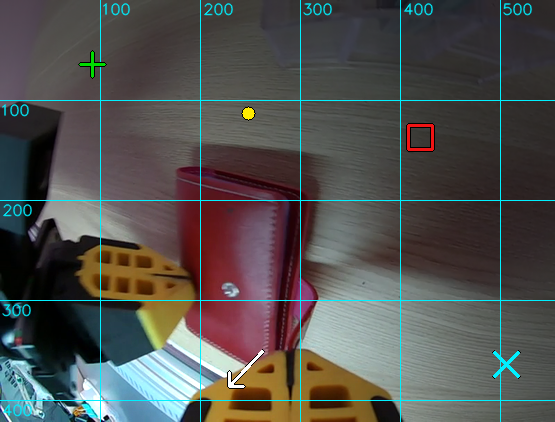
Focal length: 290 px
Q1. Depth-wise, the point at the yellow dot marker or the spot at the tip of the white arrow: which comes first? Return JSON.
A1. {"answer": "spot at the tip of the white arrow"}

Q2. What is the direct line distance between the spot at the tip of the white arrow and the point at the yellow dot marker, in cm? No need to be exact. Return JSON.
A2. {"answer_cm": 12}

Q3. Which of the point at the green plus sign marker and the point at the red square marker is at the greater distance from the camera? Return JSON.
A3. {"answer": "point at the green plus sign marker"}

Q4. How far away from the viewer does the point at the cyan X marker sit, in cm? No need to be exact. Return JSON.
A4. {"answer_cm": 10}

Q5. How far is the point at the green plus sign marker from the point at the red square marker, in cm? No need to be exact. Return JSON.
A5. {"answer_cm": 28}

